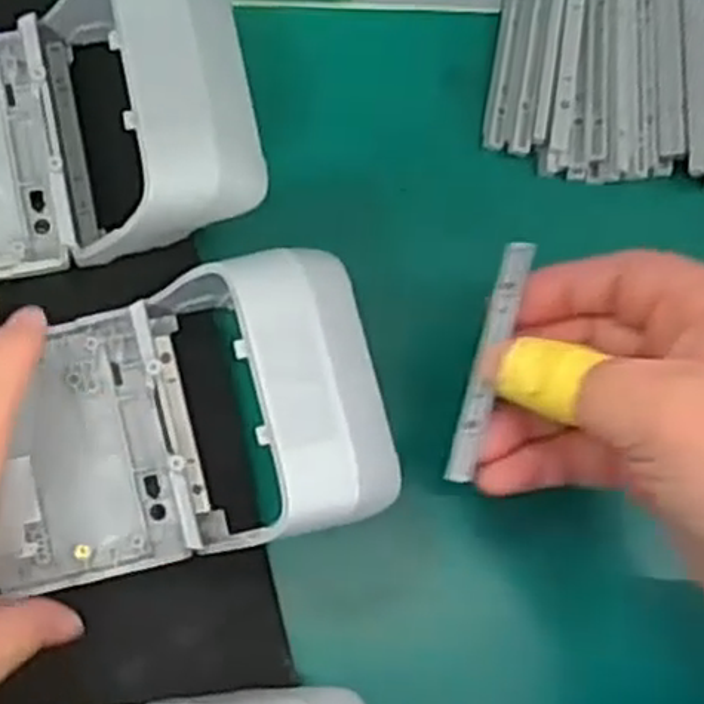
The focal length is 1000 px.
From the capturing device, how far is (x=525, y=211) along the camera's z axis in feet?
1.23

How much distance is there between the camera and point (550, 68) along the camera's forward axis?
0.37 meters

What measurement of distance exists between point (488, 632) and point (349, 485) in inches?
4.24

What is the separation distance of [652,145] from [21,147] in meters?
0.22

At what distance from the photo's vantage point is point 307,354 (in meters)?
0.28

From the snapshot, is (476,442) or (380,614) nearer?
(476,442)

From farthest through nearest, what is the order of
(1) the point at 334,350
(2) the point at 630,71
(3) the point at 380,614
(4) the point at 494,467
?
(2) the point at 630,71, (3) the point at 380,614, (4) the point at 494,467, (1) the point at 334,350

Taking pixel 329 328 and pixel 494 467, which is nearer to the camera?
pixel 329 328

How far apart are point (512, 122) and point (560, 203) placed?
3.4 centimetres

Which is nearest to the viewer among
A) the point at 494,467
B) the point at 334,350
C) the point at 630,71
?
the point at 334,350

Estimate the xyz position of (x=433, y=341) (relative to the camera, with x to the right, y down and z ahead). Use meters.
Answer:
(0.028, -0.003, 0.364)

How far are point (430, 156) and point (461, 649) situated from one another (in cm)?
17.7

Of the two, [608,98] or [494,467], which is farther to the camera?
[608,98]

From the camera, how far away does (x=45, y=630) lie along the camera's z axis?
0.914 feet

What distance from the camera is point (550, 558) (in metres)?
0.36

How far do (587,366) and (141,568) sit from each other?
0.14 m

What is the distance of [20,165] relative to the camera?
0.32 metres

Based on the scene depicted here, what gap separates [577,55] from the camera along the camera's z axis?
37.5 cm

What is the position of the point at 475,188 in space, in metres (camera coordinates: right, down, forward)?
(0.043, -0.058, 0.376)

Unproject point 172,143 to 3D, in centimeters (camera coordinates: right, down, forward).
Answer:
(-5.2, -6.0, 28.5)

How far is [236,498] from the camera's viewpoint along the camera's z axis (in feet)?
1.05

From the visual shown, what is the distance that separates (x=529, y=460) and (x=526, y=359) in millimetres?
39

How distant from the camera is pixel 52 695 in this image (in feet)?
0.93
